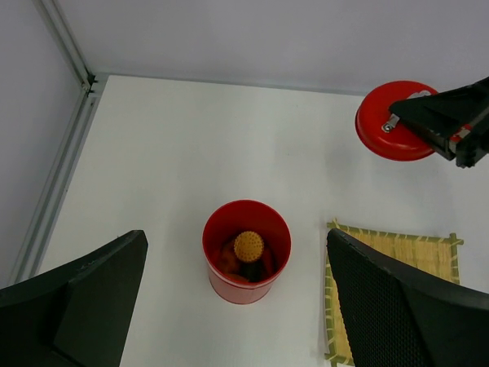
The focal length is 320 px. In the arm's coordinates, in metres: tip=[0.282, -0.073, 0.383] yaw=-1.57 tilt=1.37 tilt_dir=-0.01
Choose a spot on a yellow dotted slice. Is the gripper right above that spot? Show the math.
Yellow dotted slice: at (248, 246)
Spot straight below the gripper: (227, 326)
Offset right in the image ≈ 0.030 m
Offset up in the image ≈ 0.106 m
Image right, in the arm's axes = (cos(yaw), sin(yaw)) = (cos(-1.57), sin(-1.57)) = (0.001, -1.000)
Image up, in the arm's axes = (-sin(yaw), cos(yaw)) = (1.000, 0.001)
Move = offset right × image right + offset up × image up = 0.030 × (0.001, -1.000) + 0.106 × (1.000, 0.001) = (0.106, -0.030) m
Goal = tip + move = (0.282, -0.073) + (0.106, -0.030) = (0.388, -0.103) m
Length of the move = √(0.106² + (-0.030)²) = 0.110 m
Lined up (within 0.02 m)? 0.110 ≥ 0.02, so no
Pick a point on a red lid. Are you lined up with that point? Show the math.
Red lid: at (399, 144)
Spot straight below the gripper: (227, 326)
Offset right in the image ≈ 0.193 m
Offset up in the image ≈ 0.173 m
Image right, in the arm's axes = (cos(yaw), sin(yaw)) = (cos(-1.57), sin(-1.57)) = (0.001, -1.000)
Image up, in the arm's axes = (-sin(yaw), cos(yaw)) = (1.000, 0.001)
Move = offset right × image right + offset up × image up = 0.193 × (0.001, -1.000) + 0.173 × (1.000, 0.001) = (0.173, -0.193) m
Goal = tip + move = (0.282, -0.073) + (0.173, -0.193) = (0.455, -0.266) m
Length of the move = √(0.173² + (-0.193)²) = 0.259 m
Lined up (within 0.02 m)? 0.259 ≥ 0.02, so no
